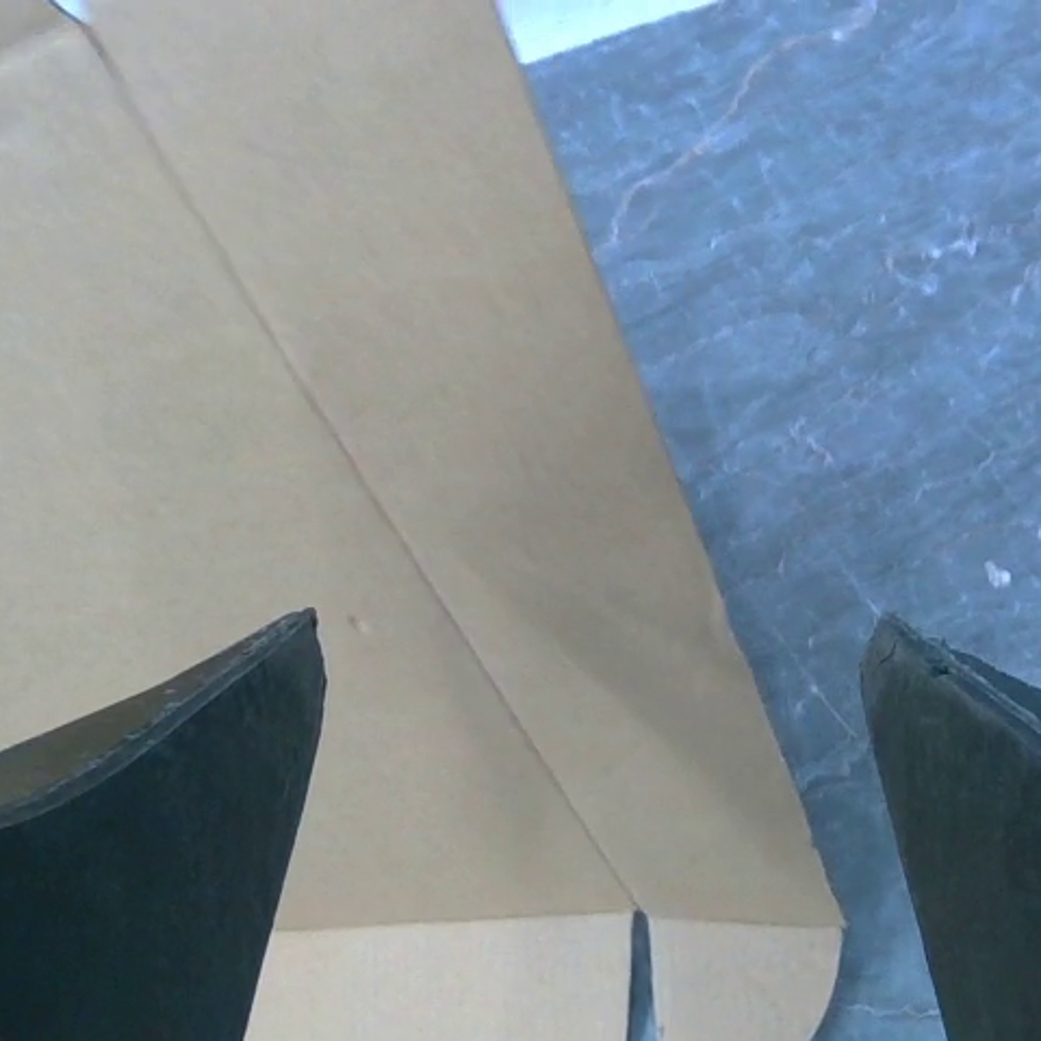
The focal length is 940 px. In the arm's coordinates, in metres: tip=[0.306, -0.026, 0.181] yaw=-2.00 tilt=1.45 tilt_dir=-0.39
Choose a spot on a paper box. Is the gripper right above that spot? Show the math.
Paper box: pixel (120, 434)
Where the gripper would land: (730, 812)
Error right in the picture ~ -0.092 m
Error up in the picture ~ 0.047 m
Picture right, in the arm's axes = (cos(yaw), sin(yaw)) = (cos(-2.00), sin(-2.00)) = (-0.416, -0.909)
Picture up, in the arm's axes = (-sin(yaw), cos(yaw)) = (0.909, -0.416)
Move = error right * picture right + error up * picture up = -0.092 * (-0.416, -0.909) + 0.047 * (0.909, -0.416) = (0.081, 0.064) m
Goal = tip + move = (0.306, -0.026) + (0.081, 0.064) = (0.387, 0.038) m
Length of the move = sqrt(0.081**2 + 0.064**2) = 0.103 m
Lined up (within 0.02 m)? 0.103 >= 0.02, so no
